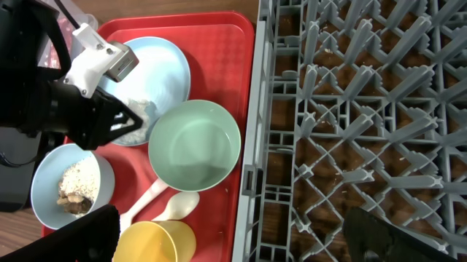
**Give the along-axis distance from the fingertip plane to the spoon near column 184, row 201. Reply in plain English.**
The axial distance from the jaws to the spoon near column 184, row 201 is 0.188 metres.

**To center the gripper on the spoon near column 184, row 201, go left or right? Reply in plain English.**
To center on the spoon near column 184, row 201, the arm must translate left.

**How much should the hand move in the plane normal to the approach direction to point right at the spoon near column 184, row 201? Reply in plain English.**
In the end effector's frame, pointing the fingers straight at the spoon near column 184, row 201 calls for a shift of 0.067 metres to the left and 0.158 metres down.

